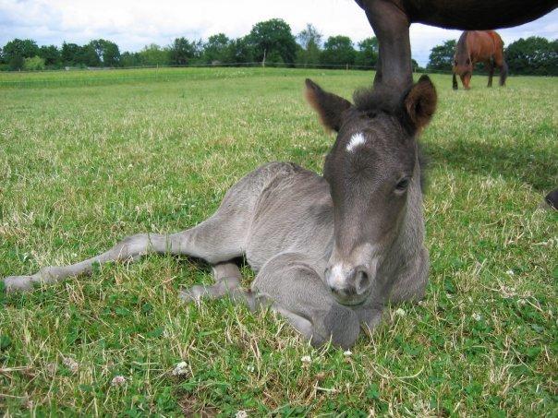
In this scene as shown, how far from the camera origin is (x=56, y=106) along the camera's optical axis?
17.1 meters

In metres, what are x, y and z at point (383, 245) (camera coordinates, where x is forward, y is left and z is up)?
(2.87, -0.61, -0.22)

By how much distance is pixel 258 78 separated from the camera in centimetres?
3609

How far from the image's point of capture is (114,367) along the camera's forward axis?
8.23ft

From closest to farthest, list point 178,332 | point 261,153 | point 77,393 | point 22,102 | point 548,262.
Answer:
point 77,393, point 178,332, point 548,262, point 261,153, point 22,102

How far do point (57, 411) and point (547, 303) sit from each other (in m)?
3.09

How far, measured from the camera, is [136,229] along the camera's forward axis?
15.6 ft

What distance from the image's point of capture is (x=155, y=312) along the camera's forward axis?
3121 mm

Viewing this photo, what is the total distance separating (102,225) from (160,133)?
5129 mm

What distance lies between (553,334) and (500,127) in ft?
25.1

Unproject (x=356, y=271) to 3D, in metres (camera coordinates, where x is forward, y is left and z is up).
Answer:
(2.56, -0.40, -0.33)

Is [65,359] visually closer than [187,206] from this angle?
Yes

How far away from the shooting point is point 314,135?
9.05 meters

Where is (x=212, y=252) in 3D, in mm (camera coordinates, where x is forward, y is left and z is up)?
(4156, 566, -367)

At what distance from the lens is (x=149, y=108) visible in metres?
15.3

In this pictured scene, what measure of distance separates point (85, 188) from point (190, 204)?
1422 mm

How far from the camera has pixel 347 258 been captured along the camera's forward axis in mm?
2619

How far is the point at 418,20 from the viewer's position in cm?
643

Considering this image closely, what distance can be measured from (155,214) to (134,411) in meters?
3.03

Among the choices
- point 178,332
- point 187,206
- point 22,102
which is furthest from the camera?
point 22,102

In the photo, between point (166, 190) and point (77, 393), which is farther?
point (166, 190)

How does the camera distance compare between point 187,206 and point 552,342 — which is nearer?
point 552,342

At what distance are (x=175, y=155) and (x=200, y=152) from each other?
1.29ft
